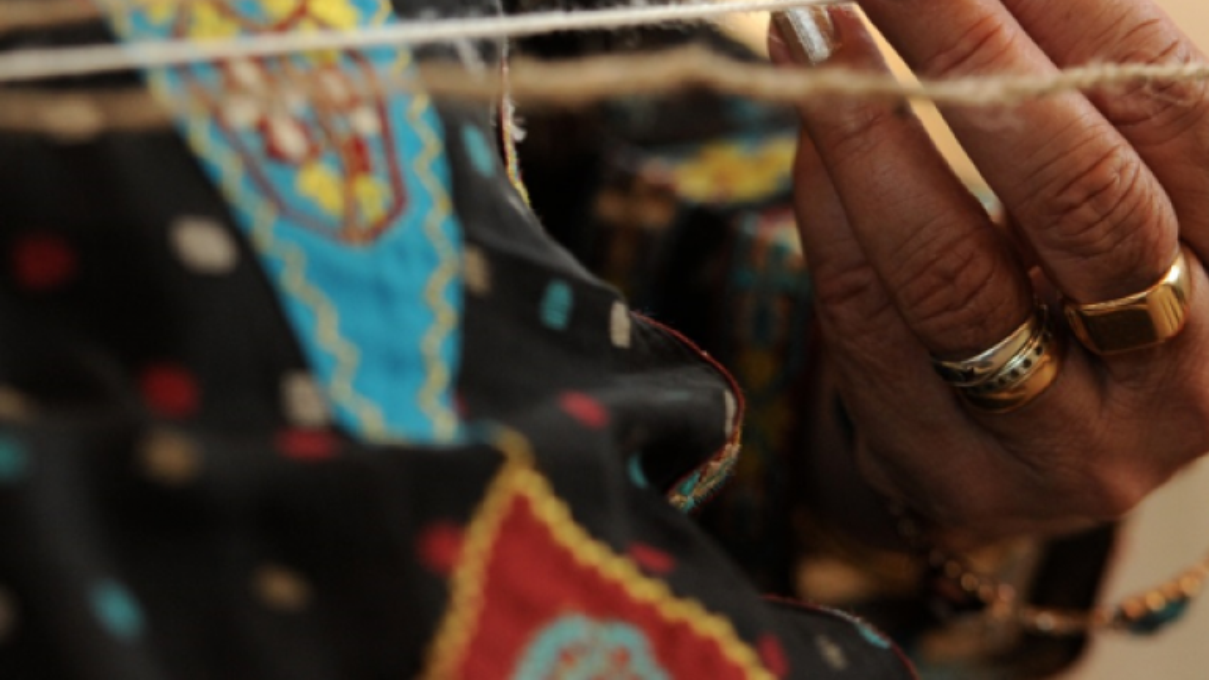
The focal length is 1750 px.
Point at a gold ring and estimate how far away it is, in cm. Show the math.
Pixel: (1135, 314)
Edge pixels: (1076, 338), (1190, 289)
Apparent span = √((1190 - 1076)² + (338 - 289)²) = 124 px
Real span ≈ 1.9 cm
Depth = focal length · real span / apparent span = 1750 · 1.9 / 124 = 26.8 cm
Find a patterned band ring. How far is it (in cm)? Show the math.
Pixel: (989, 357)
Edge pixels: (944, 379), (1043, 319)
Apparent span = √((1043 - 944)² + (379 - 319)²) = 116 px
Real span ≈ 1.8 cm
Depth = focal length · real span / apparent span = 1750 · 1.8 / 116 = 27.2 cm
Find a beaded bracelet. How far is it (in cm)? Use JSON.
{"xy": [1137, 603], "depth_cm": 34.8}
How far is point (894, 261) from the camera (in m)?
0.266
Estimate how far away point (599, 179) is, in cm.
37.1
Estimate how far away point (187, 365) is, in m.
0.189
